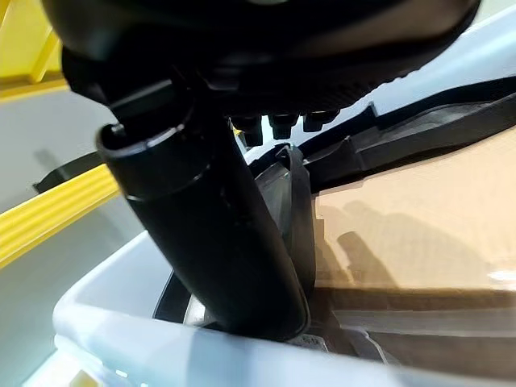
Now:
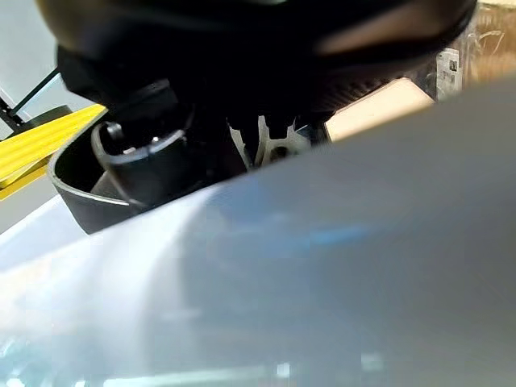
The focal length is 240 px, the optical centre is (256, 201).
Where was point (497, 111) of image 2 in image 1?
out of view
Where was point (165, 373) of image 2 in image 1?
out of view
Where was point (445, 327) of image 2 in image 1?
out of view
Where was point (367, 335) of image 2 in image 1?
out of view
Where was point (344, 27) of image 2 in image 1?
on the gripper
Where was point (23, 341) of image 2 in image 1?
out of view
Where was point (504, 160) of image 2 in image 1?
out of view
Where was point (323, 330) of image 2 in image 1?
out of view
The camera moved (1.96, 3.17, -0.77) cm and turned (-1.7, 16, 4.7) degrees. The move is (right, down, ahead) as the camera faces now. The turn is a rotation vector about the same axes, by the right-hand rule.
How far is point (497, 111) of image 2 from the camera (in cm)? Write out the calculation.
Match in image 1: out of view, so can't triangulate
Depth ≈ 9.1 cm
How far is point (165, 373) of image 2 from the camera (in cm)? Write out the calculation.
Match in image 1: out of view, so can't triangulate
Depth ≈ 5.0 cm
